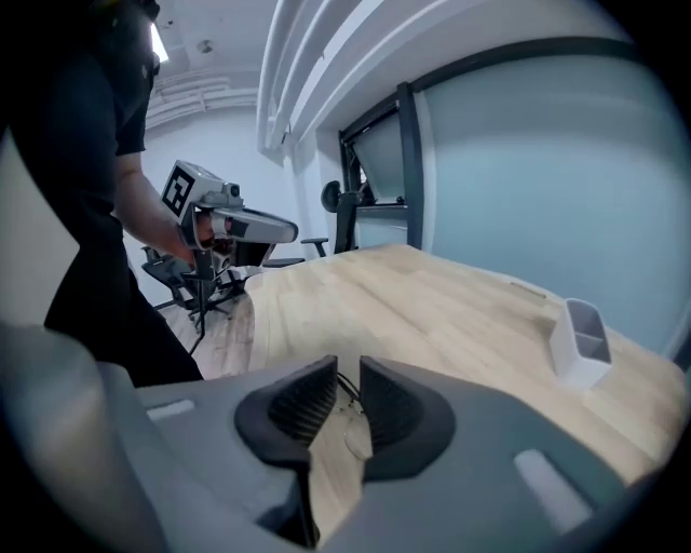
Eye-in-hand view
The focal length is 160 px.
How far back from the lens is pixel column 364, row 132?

126.3cm

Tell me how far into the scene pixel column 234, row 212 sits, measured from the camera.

17.0cm

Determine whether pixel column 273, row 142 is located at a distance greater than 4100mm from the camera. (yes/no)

no

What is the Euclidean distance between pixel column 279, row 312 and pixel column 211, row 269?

23.3cm

